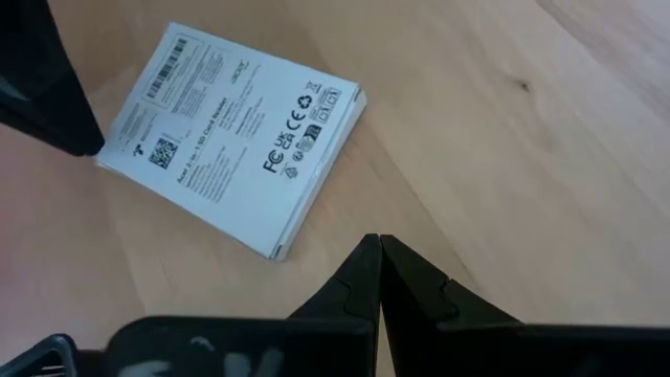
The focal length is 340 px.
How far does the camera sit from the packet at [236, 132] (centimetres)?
15.5
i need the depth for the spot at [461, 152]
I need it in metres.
0.144
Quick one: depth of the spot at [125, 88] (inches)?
7.8
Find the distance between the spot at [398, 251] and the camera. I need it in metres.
0.090
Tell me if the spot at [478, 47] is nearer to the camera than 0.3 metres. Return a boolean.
true
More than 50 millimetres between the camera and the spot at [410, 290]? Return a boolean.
true
